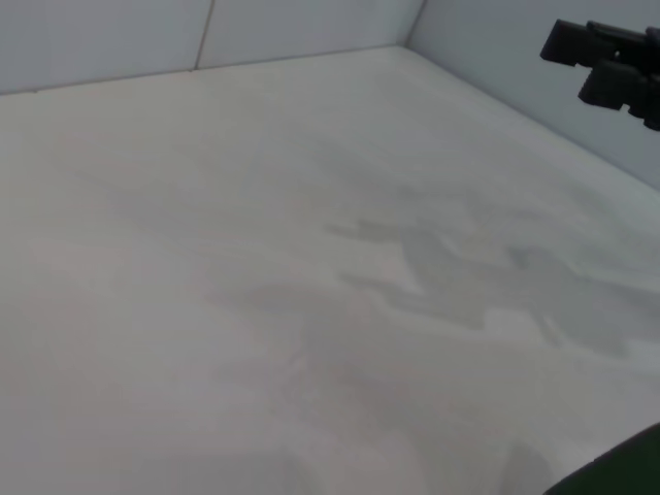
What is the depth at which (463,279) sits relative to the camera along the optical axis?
15.67 inches

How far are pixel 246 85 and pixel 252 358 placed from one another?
301mm

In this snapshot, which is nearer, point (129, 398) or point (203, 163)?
point (129, 398)

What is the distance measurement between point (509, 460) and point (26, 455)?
0.20 m

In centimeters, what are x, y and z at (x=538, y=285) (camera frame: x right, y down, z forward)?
(14.7, 2.3, 43.0)

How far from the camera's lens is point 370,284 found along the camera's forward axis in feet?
1.17

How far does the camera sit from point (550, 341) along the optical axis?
1.238ft

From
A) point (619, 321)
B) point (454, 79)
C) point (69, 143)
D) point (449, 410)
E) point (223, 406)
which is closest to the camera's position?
point (223, 406)

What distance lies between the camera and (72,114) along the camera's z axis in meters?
0.38

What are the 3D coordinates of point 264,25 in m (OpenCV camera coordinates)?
(-0.049, -0.189, 0.528)

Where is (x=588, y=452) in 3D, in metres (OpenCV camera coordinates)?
(0.129, 0.098, 0.310)

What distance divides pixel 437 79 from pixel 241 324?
53.5 cm

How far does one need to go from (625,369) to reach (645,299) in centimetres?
11.2

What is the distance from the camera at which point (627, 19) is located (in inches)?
26.04

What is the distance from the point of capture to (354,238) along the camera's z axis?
388 millimetres

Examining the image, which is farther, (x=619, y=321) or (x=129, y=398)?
(x=619, y=321)

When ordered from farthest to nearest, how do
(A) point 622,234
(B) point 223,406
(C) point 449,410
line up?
(A) point 622,234 → (C) point 449,410 → (B) point 223,406

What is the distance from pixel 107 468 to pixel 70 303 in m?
0.08

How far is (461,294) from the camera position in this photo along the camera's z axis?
1.259 ft

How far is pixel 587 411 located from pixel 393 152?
26.2 cm

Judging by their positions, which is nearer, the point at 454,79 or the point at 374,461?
the point at 374,461

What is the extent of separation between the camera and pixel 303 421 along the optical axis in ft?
0.85

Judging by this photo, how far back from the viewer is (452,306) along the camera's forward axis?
0.37m
